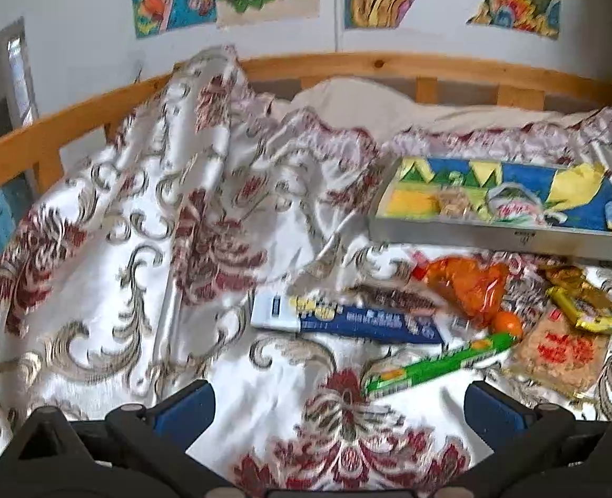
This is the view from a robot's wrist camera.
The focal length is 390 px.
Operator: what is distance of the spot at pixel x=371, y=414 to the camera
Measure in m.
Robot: It's roughly 0.249 metres from the lens.
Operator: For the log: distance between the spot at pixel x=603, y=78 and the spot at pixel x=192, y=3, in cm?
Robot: Looks like 105.6 centimetres.
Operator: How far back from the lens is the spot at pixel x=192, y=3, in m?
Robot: Roughly 0.832 metres.
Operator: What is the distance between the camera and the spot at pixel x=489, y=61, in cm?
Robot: Somewhere near 73.5 centimetres.
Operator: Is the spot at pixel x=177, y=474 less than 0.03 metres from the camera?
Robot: no
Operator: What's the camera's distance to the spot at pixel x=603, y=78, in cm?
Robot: Somewhere near 70.9 centimetres.
